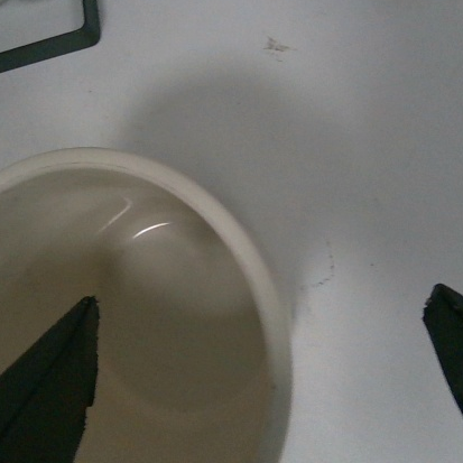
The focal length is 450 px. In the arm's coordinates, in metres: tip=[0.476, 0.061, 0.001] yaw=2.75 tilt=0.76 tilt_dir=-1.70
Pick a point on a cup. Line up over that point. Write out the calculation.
Cup: at (179, 367)
Where the gripper would land: (241, 299)
Error right in the picture ≈ -0.036 m
Error up in the picture ≈ -0.027 m
Picture right, in the arm's axes = (cos(yaw), sin(yaw)) = (cos(2.75), sin(2.75)) = (-0.924, 0.382)
Picture up, in the arm's axes = (-sin(yaw), cos(yaw)) = (-0.382, -0.924)
Move = error right × picture right + error up × picture up = -0.036 × (-0.924, 0.382) + (-0.027) × (-0.382, -0.924) = (0.044, 0.011) m
New position = tip + move = (0.476, 0.061) + (0.044, 0.011) = (0.520, 0.072) m
Length of the move = √(0.044² + 0.011²) = 0.045 m
Lined up before moving (within 0.02 m)? 0.045 ≥ 0.02, so no
